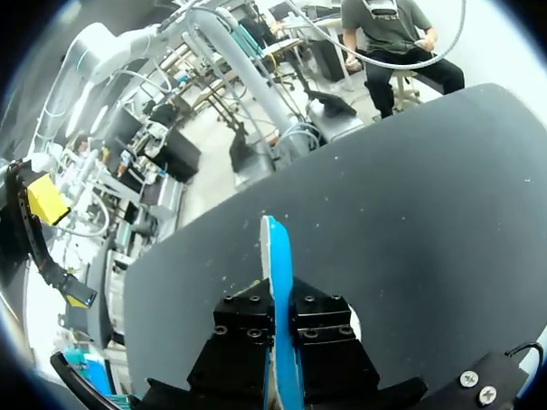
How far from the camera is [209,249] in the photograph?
0.28 meters

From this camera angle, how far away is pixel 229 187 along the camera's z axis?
159.3 cm

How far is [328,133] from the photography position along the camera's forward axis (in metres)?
0.90

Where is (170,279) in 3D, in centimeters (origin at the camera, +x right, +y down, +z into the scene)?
(-19.8, 13.9, 30.7)

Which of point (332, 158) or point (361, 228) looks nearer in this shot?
point (361, 228)

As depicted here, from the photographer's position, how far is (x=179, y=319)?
0.25 m

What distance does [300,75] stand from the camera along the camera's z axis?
1.02m

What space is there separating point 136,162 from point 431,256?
257.7cm

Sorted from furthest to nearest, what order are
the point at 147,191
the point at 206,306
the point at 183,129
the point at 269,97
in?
the point at 183,129 → the point at 147,191 → the point at 269,97 → the point at 206,306

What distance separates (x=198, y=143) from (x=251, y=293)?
2860 mm

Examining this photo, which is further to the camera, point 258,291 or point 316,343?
point 258,291

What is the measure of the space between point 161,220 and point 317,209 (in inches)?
80.74

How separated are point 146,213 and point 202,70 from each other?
3.10 metres

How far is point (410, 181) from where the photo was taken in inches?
6.95

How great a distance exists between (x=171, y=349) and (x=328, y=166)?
1.304 ft

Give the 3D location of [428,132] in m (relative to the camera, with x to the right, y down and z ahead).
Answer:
(0.212, -0.104, 0.186)

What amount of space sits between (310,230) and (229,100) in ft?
9.47

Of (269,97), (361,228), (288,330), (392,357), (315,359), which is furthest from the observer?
(269,97)

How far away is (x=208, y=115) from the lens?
3090 mm

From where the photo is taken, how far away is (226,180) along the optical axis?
1675mm

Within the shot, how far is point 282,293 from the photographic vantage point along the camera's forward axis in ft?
0.30

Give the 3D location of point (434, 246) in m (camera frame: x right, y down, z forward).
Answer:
(0.155, 0.039, 0.133)

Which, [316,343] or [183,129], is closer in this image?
[316,343]
